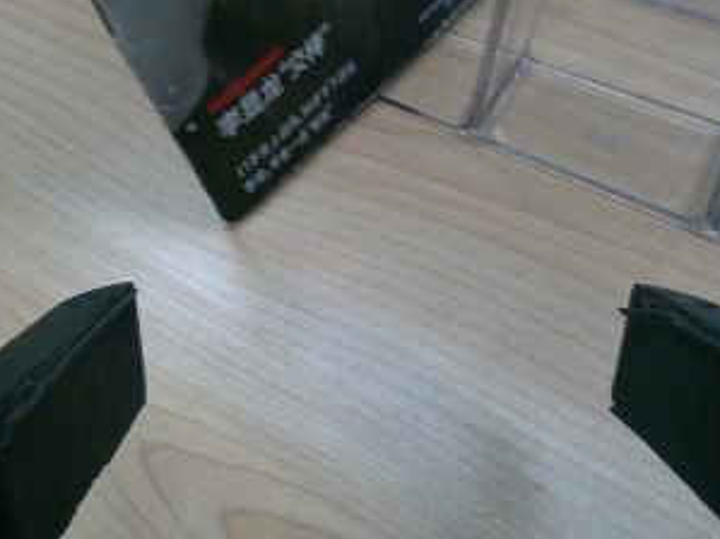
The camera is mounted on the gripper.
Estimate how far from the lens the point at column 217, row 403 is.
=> 0.144 m
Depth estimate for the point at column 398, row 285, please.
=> 0.161 m
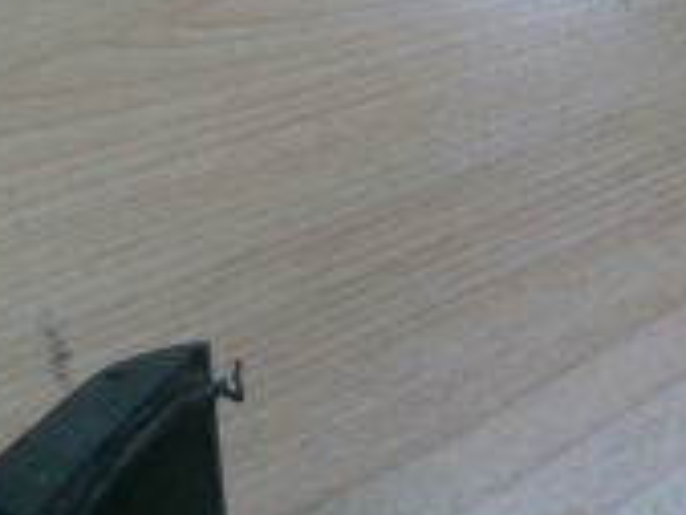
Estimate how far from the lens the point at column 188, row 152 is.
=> 0.163 m
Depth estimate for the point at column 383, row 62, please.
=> 0.171 m
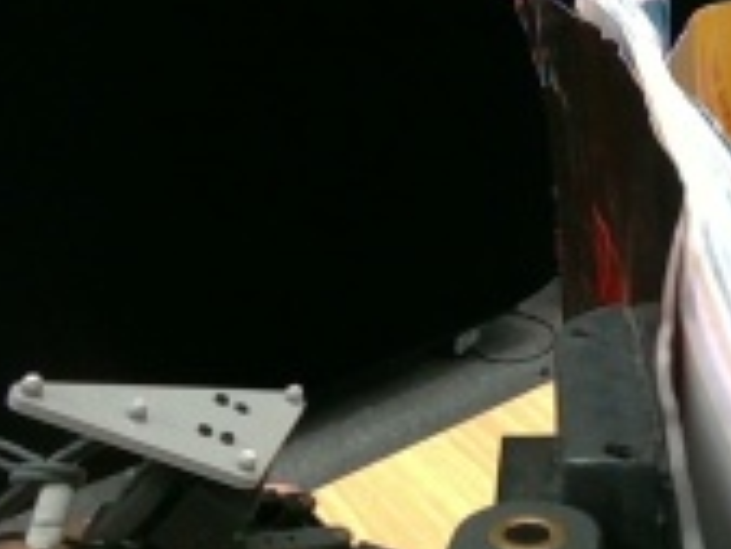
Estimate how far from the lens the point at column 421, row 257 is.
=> 1.657 m
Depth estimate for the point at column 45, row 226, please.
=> 1.358 m
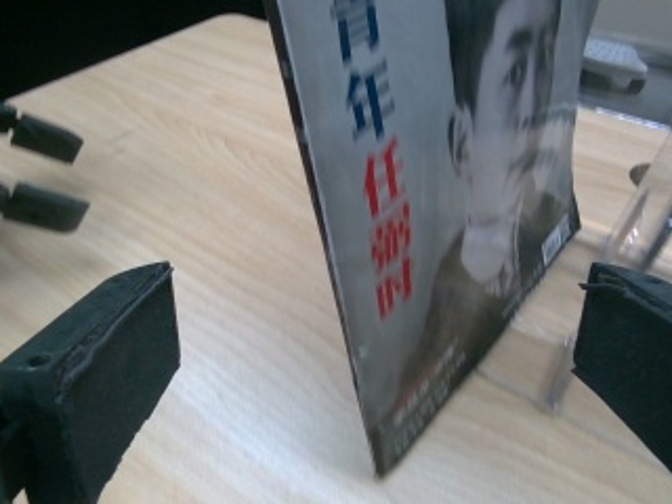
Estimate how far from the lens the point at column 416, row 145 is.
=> 0.131 m
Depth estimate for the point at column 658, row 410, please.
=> 0.072 m
